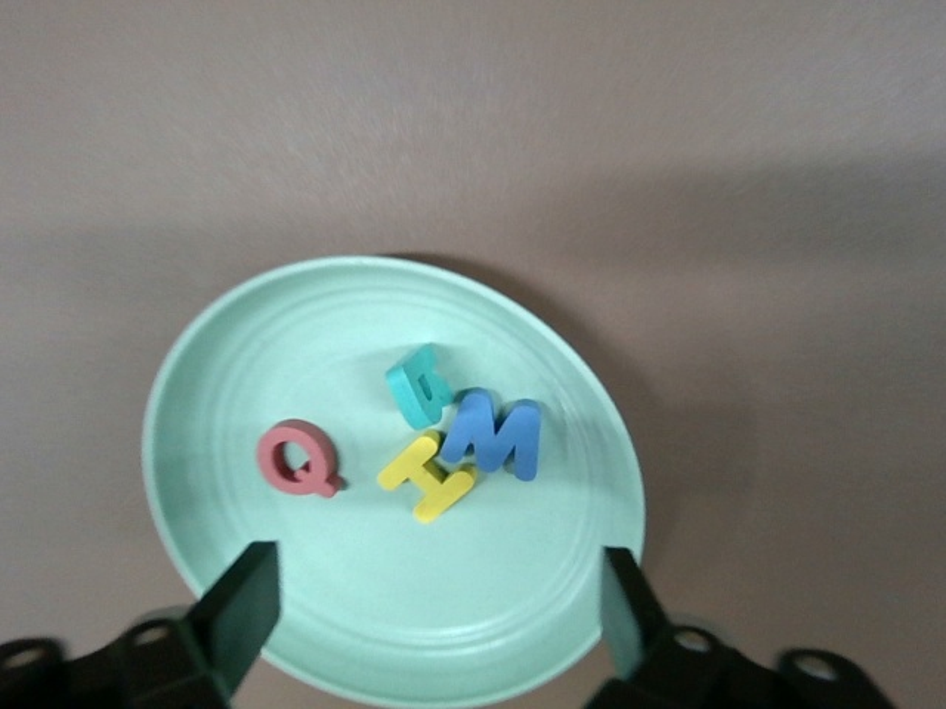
(1) how far should the hand go to the side and up or down to be in front of the teal capital located at (417,384)
Give it in centimetres.
Solution: 1.0 centimetres left and 5.1 centimetres up.
(2) distance from camera to the round pale mint green plate located at (222,399)? Give it in centimetres.
Solution: That's 24.1 centimetres.
(3) Estimate how much forward motion is left before the fingertips draw level with the teal capital located at (417,384). Give it in centimetres.
Solution: It's 3.8 centimetres.
(4) Left or right: where is the round pale mint green plate located at (222,399) relative to the jaws?
Solution: The round pale mint green plate located at (222,399)? left.
(5) What's the vertical misalignment between the gripper heading and the round pale mint green plate located at (222,399), seen in the wrist cam? Give it in centimetres.
Solution: Move 3.9 centimetres up.
